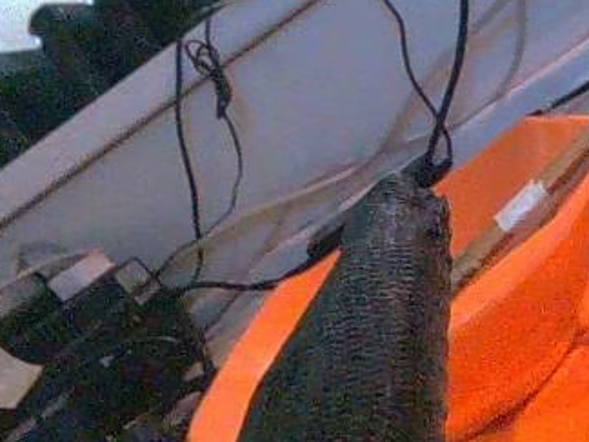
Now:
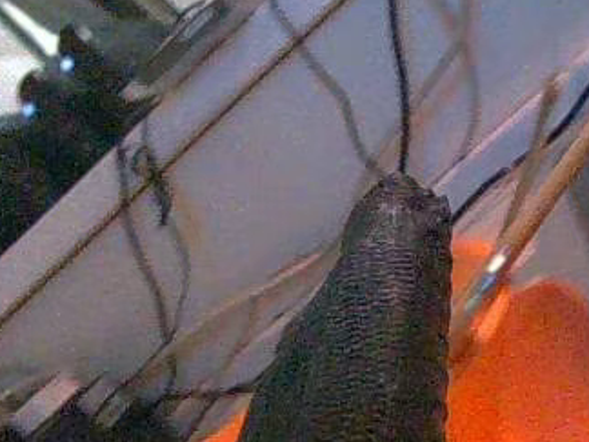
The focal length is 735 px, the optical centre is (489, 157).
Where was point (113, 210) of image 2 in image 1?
[166, 101]
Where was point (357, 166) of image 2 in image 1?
[405, 88]
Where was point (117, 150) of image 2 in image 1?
[177, 43]
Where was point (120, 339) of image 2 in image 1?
[153, 228]
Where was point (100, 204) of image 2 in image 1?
[155, 94]
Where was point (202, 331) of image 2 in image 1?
[231, 232]
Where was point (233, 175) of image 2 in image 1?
[286, 82]
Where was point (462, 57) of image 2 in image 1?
out of view
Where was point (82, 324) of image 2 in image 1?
[118, 209]
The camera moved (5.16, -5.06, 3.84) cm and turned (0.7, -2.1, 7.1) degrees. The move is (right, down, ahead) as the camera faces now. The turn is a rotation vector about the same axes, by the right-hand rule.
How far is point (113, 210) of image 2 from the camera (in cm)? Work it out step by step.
In image 1: (166, 101)
Lens distortion: small
With the camera's turn undone = (166, 101) rotated by (-0.7, 2.1, -7.1) degrees = (194, 149)
Shift in x = 194 - 113 = 81 px
Pixels from centre = 194 - 489 = -295 px
Depth = (focal length * move right - pixels from centre * move ahead) / shift = (735 * 5.16 - (-295) * 3.84) / 81 = (3792.6 - (-1132.8)) / 81 = 4925.4 / 81 = 60.8 cm
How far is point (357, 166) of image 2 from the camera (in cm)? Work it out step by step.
In image 1: (405, 88)
Lens distortion: small
With the camera's turn undone = (405, 88) rotated by (-0.7, 2.1, -7.1) degrees = (425, 106)
Shift in x = 425 - 357 = 68 px
Pixels from centre = 425 - 489 = -64 px
Depth = (focal length * move right - pixels from centre * move ahead) / shift = (735 * 5.16 - (-64) * 3.84) / 68 = (3792.6 - (-245.76)) / 68 = 4038.36 / 68 = 59.4 cm
